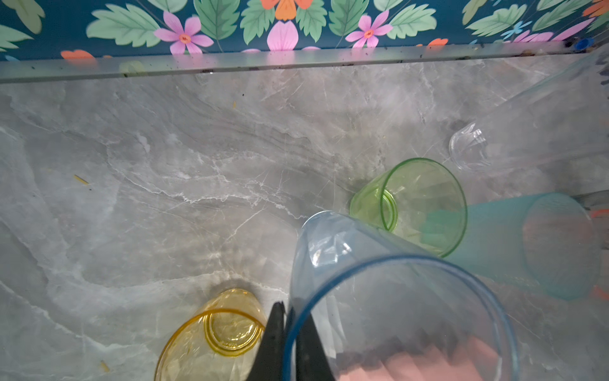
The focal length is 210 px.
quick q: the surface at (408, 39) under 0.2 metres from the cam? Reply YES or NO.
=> NO.
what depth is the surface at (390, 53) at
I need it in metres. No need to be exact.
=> 0.33 metres.
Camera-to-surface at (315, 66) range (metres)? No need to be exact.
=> 0.29 metres.
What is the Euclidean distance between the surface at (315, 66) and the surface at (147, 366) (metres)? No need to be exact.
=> 0.38 metres.
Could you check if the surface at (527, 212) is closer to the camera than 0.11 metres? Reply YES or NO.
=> NO.
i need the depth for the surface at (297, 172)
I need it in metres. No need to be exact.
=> 0.27 metres.
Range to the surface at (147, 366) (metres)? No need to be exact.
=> 0.22 metres.
